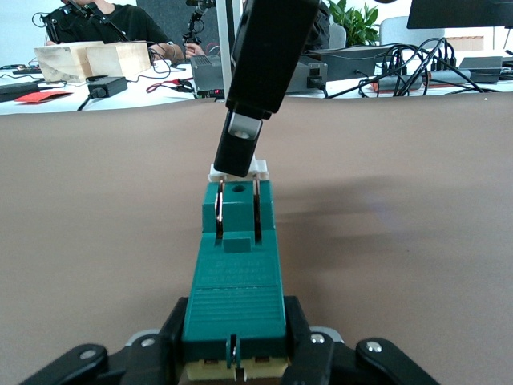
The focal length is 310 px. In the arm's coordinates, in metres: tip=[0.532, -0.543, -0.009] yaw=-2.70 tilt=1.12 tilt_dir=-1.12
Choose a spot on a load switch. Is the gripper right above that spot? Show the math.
Load switch: at (238, 264)
Where the gripper would land: (239, 313)
Error right in the image ≈ 0.001 m
Error up in the image ≈ 0.004 m
Image right, in the arm's axes = (cos(yaw), sin(yaw)) = (cos(-2.70), sin(-2.70)) = (-0.904, -0.427)
Image up, in the arm's axes = (-sin(yaw), cos(yaw)) = (0.427, -0.904)
Move = error right × image right + error up × image up = 0.001 × (-0.904, -0.427) + 0.004 × (0.427, -0.904) = (0.001, -0.004) m
Target = tip + move = (0.532, -0.543) + (0.001, -0.004) = (0.533, -0.547) m
Length of the move = √(0.001² + (-0.004)²) = 0.004 m
Lined up (within 0.02 m)? 0.004 < 0.02, so yes
